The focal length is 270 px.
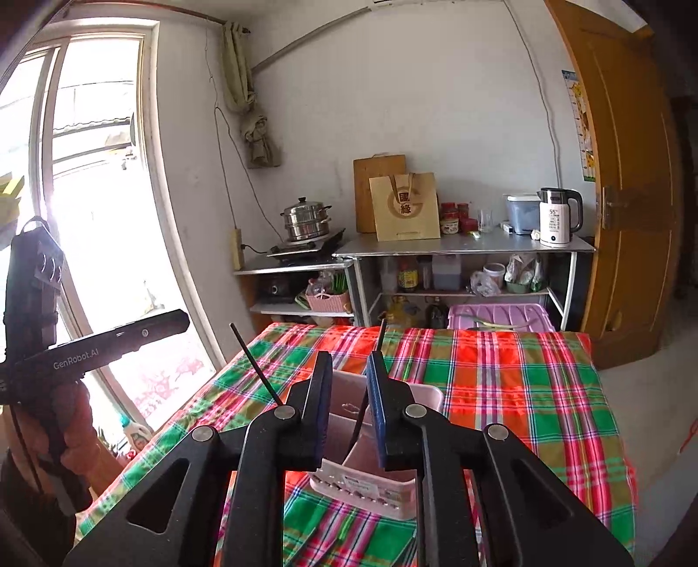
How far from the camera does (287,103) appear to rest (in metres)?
1.397

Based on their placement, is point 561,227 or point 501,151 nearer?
point 561,227

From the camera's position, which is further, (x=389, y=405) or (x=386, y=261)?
(x=386, y=261)

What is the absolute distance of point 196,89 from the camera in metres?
1.003

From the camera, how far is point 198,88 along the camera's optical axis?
101.5 centimetres

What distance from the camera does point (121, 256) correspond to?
5.724ft

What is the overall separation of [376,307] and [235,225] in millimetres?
943

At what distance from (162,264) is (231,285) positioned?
43.3 cm

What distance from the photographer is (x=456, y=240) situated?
3.788 ft

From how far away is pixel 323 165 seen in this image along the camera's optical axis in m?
1.521

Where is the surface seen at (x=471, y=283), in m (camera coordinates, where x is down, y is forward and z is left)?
(-0.048, 1.356, -0.676)

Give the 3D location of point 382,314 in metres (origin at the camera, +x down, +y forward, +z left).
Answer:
(0.125, 1.531, -0.204)

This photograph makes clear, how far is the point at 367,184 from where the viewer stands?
1444 mm

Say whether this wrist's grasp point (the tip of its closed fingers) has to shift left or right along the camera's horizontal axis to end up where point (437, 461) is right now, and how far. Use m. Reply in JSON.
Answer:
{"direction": "right", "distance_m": 0.022}

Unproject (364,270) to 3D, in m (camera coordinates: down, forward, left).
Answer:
(-0.109, 1.313, -0.086)

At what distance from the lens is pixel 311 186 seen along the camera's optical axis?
63.00 inches

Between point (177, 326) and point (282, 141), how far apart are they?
1717 mm

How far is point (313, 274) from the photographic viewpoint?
58.72 inches

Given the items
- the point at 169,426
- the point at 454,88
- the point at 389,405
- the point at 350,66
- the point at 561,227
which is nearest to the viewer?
the point at 389,405

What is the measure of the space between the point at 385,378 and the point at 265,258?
1521 mm

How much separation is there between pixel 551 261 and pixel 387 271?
0.957 m

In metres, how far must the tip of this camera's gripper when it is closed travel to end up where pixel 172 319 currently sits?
0.137

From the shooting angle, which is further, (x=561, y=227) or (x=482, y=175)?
(x=482, y=175)

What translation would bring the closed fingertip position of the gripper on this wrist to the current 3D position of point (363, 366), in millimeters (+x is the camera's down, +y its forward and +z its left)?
(105, 375, -29)

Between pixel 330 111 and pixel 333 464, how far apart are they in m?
1.704

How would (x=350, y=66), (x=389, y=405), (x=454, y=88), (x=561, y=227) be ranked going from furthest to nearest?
(x=350, y=66) → (x=454, y=88) → (x=561, y=227) → (x=389, y=405)

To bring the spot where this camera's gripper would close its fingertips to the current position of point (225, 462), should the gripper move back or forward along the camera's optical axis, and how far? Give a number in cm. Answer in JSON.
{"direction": "back", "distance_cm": 6.9}
